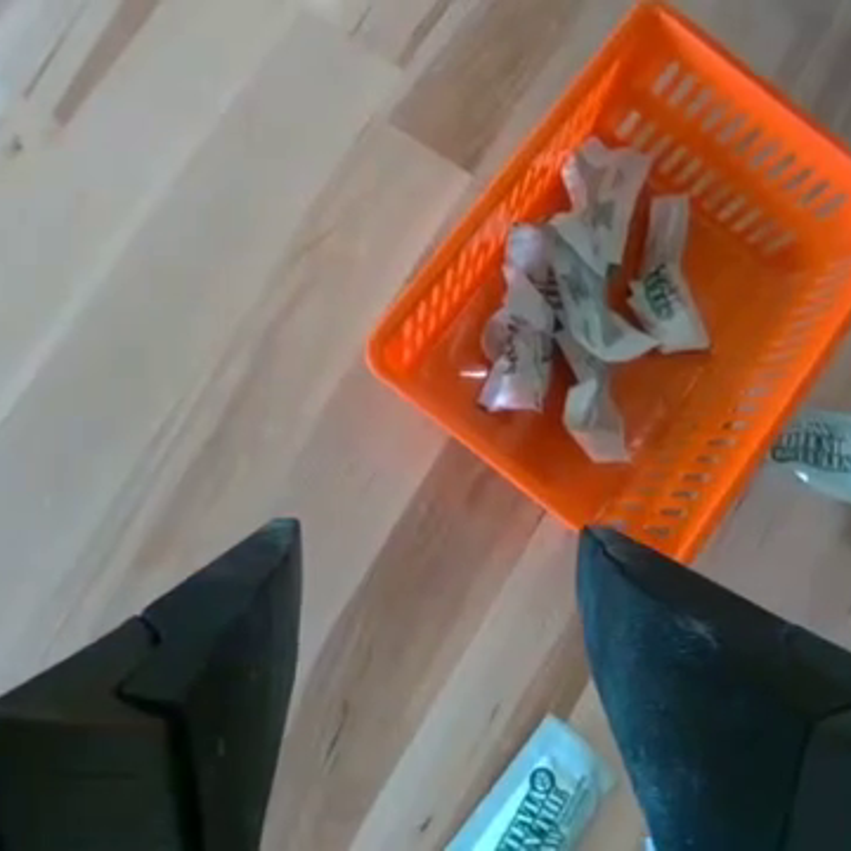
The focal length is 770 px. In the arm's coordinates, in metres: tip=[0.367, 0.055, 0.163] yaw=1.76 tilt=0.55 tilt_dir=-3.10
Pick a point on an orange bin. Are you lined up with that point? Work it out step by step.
Orange bin: at (804, 221)
Where the gripper would land: (368, 575)
Gap right in the image ≈ 0.152 m
Gap up in the image ≈ 0.123 m
Image right, in the arm's axes = (cos(yaw), sin(yaw)) = (cos(1.76), sin(1.76)) = (-0.188, 0.982)
Image up, in the arm's axes = (-sin(yaw), cos(yaw)) = (-0.982, -0.188)
Move = gap right × image right + gap up × image up = 0.152 × (-0.188, 0.982) + 0.123 × (-0.982, -0.188) = (-0.149, 0.126) m
Goal = tip + move = (0.367, 0.055) + (-0.149, 0.126) = (0.218, 0.181) m
Length of the move = √((-0.149)² + 0.126²) = 0.195 m
Lined up (within 0.02 m)? 0.195 ≥ 0.02, so no
